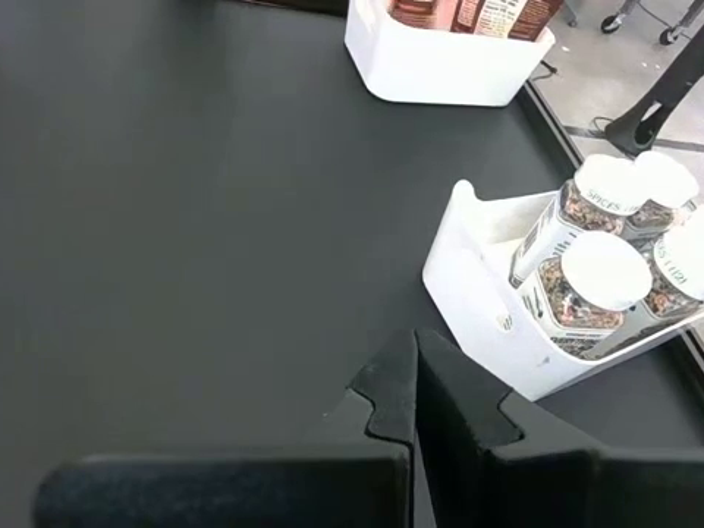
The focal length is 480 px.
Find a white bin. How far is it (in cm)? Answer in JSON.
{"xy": [433, 66], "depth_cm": 46.6}
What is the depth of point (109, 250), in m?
0.300
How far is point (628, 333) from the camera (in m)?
0.298
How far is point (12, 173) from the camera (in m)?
0.314
